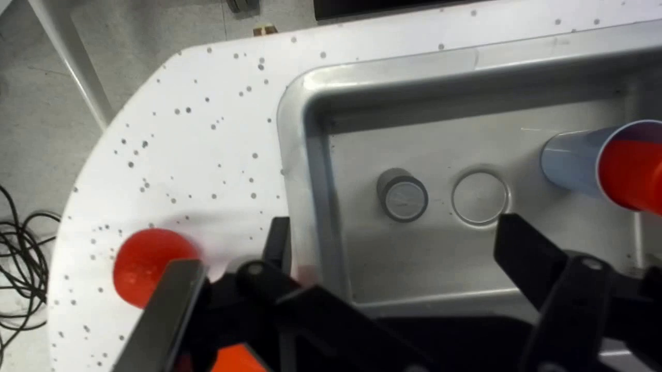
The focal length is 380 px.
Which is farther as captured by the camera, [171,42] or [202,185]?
[171,42]

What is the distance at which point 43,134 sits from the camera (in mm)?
823

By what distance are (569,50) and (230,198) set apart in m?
0.20

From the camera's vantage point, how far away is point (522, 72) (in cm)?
20.3

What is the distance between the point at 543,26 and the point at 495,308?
181 mm

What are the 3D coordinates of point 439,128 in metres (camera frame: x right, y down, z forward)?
(0.076, -0.040, 0.264)

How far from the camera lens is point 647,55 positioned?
199 millimetres

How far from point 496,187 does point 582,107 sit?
0.08 m

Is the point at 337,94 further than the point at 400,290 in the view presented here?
No

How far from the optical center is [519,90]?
0.25 meters

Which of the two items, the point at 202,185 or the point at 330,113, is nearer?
the point at 202,185

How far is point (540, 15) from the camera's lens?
193 mm

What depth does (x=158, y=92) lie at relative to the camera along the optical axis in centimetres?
21.4

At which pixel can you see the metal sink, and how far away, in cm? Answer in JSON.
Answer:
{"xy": [300, 155], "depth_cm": 21.0}

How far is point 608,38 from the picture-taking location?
0.19 meters

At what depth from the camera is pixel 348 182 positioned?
0.27m

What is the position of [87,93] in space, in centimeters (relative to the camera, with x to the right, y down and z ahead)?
(-42.3, -16.2, 66.0)

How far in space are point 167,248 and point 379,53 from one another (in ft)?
0.50

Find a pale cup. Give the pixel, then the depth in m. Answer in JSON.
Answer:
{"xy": [579, 160], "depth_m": 0.218}
